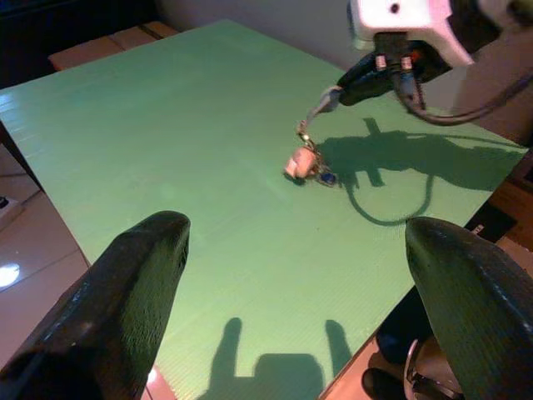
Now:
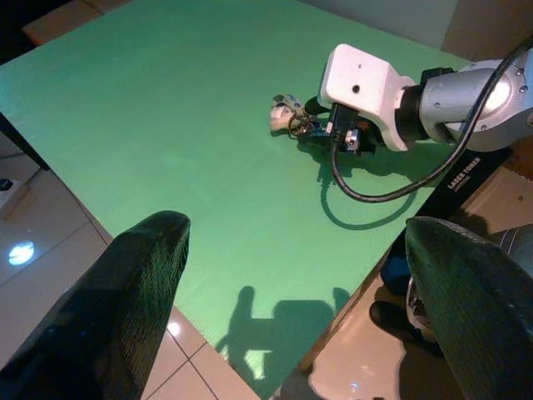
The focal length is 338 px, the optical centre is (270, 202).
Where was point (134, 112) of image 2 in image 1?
[138, 141]
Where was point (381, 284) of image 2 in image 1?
[376, 350]
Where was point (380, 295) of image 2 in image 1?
[374, 362]
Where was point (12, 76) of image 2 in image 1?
[25, 95]
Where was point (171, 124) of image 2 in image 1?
[173, 156]
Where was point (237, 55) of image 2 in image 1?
[249, 97]
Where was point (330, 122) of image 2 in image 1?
moved
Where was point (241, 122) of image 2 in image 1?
[245, 161]
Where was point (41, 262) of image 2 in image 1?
[23, 285]
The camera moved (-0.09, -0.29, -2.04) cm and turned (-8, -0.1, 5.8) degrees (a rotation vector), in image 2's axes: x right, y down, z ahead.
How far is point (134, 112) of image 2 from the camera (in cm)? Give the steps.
Same point in image 1: (138, 141)
Lens distortion: small
With the camera's turn undone = (138, 141) rotated by (8, 0.1, -5.8) degrees = (126, 105)
Disparity in x = 126 - 134 = -8 px, too small to triangulate
Estimated depth ≈ 43.7 cm
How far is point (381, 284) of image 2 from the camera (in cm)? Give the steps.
Same point in image 1: (376, 350)
Lens distortion: small
With the camera's turn undone = (376, 350) rotated by (8, 0.1, -5.8) degrees = (383, 286)
Disparity in x = 383 - 381 = 2 px, too small to triangulate
Estimated depth ≈ 83.7 cm
